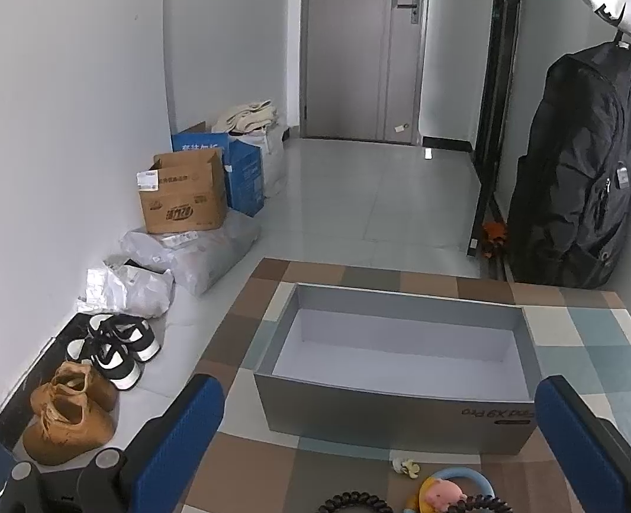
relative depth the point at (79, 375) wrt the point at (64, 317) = -16 cm.
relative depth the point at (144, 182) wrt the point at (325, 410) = 84 cm.
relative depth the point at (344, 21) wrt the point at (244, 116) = 71 cm.
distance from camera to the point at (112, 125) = 96 cm.
